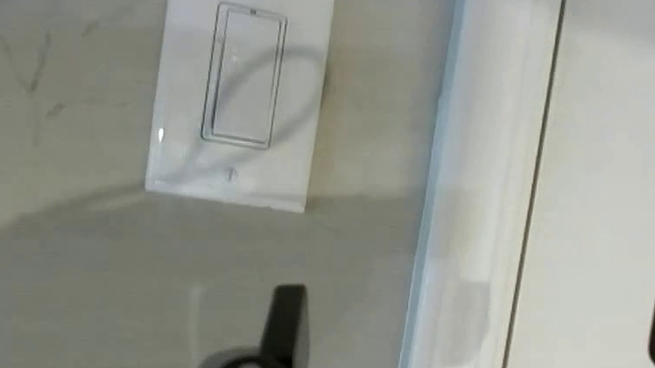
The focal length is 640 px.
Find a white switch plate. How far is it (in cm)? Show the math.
Pixel: (250, 3)
Endpoints: (160, 62), (322, 84)
Apparent size = √((322 - 160)² + (84 - 62)²) = 163 px
Physical size ≈ 7.8 cm
Distance = focal length × physical size / apparent size = 640 × 7.8 / 163 = 30.6 cm
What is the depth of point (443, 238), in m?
0.35
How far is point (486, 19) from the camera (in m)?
0.34
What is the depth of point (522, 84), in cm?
35.3
